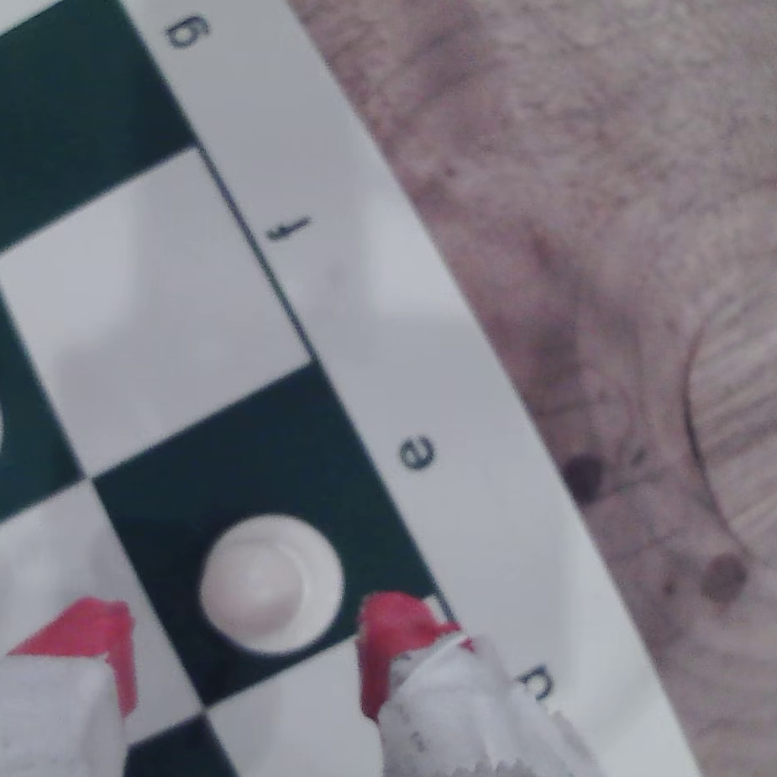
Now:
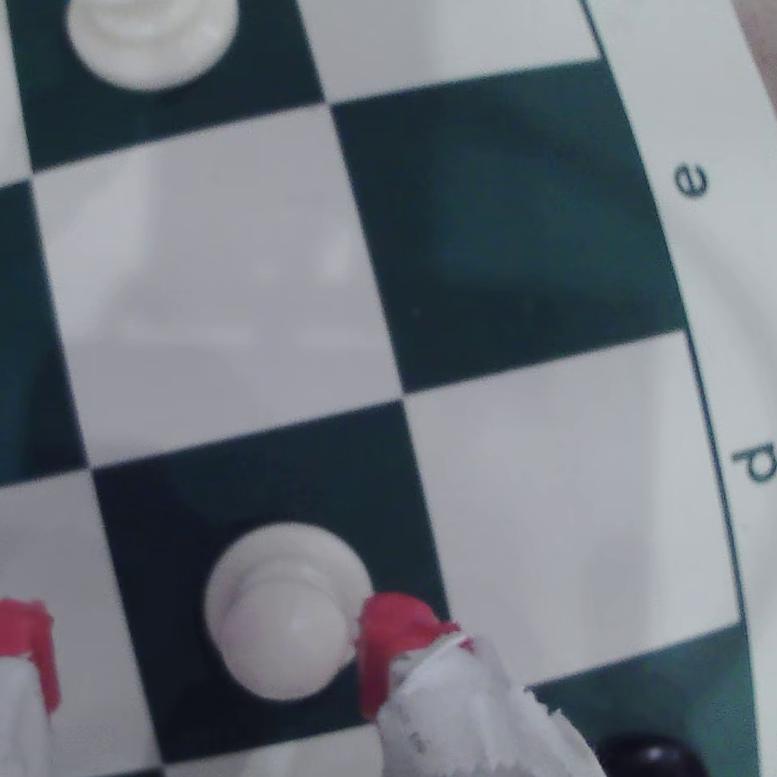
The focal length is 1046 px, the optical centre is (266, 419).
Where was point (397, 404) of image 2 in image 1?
[195, 719]
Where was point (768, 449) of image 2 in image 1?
[540, 671]
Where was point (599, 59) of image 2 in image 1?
[307, 364]
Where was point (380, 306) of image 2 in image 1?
[162, 644]
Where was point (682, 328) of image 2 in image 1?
[429, 593]
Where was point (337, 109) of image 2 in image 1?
[90, 485]
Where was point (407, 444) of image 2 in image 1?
[211, 748]
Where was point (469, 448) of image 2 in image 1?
[262, 740]
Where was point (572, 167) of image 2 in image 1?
[299, 479]
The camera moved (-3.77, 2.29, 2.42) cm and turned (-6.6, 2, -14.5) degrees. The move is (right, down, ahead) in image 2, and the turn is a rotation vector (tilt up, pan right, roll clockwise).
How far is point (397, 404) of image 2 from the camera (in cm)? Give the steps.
In image 1: (195, 719)
Lens distortion: too large to triangulate
Estimated depth ~ 11.8 cm
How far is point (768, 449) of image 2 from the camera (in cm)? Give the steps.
In image 1: (540, 671)
Lens distortion: too large to triangulate
Estimated depth ~ 11.6 cm
